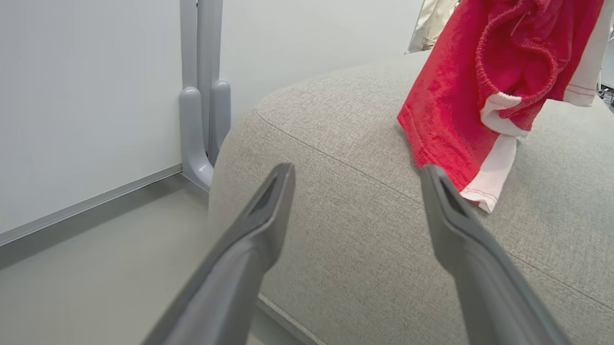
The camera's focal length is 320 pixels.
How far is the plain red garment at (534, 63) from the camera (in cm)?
28.4
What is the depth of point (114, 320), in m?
0.420
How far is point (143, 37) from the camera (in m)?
0.454
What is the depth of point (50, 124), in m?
0.400
